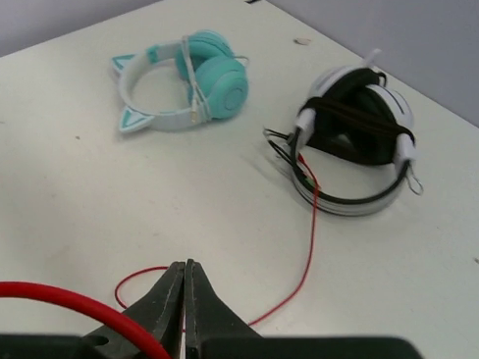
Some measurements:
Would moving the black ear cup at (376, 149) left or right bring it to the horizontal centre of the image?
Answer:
left
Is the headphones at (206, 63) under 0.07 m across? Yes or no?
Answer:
No.
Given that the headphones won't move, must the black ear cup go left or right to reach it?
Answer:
left
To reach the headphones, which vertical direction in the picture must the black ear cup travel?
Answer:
up
